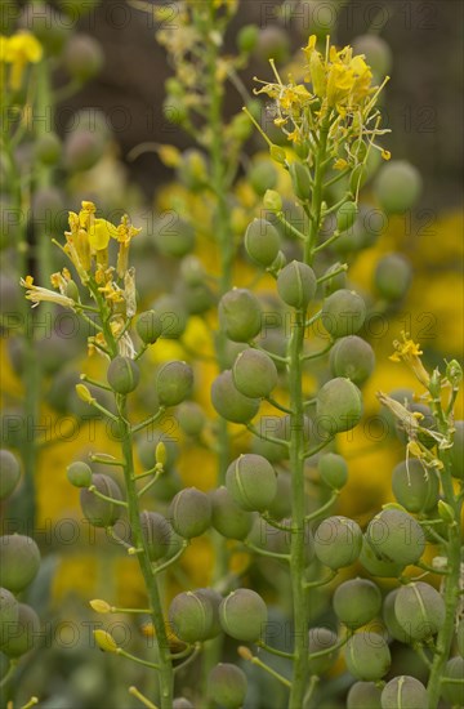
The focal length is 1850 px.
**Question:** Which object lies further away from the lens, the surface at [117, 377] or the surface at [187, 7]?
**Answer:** the surface at [187, 7]

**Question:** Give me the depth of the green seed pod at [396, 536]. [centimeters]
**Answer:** 33.2 centimetres

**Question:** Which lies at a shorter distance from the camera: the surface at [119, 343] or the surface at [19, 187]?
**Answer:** the surface at [119, 343]

